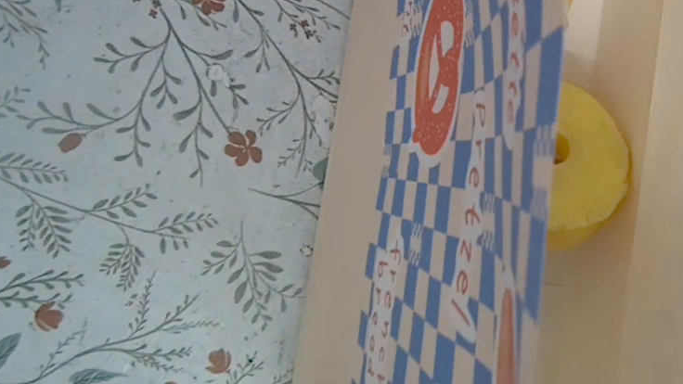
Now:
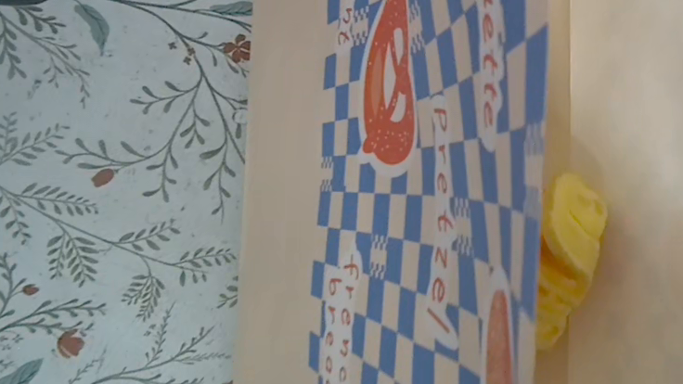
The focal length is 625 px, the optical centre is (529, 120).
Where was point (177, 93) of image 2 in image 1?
[144, 49]
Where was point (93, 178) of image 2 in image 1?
[59, 143]
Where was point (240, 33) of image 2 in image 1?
out of view
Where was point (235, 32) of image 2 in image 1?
out of view
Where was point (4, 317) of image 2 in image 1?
out of view
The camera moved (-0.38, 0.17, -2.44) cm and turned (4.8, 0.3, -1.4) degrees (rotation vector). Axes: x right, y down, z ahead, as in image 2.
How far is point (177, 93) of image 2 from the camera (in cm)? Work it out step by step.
Match in image 1: (144, 49)
Lens distortion: small
Corrected for the turn = (144, 49) rotated by (-4.8, -0.3, 1.4) degrees = (143, 92)
Disparity in x = 143 - 177 = -34 px
Pixels from centre = 143 - 529 = -386 px
Depth = (focal length * move right - pixels from centre * move ahead) / disparity = (625 * (-0.38) - (-386) * (-2.44)) / (-34) = (-237.5 - 941.84) / (-34) = -1179.34 / (-34) = 34.7 cm
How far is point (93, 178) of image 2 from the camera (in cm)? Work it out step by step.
Match in image 1: (59, 143)
Lens distortion: small
Corrected for the turn = (59, 143) rotated by (-4.8, -0.3, 1.4) degrees = (50, 184)
Disparity in x = 50 - 93 = -43 px
Pixels from centre = 50 - 529 = -479 px
Depth = (focal length * move right - pixels from centre * move ahead) / disparity = (625 * (-0.38) - (-479) * (-2.44)) / (-43) = (-237.5 - 1168.76) / (-43) = -1406.26 / (-43) = 32.7 cm
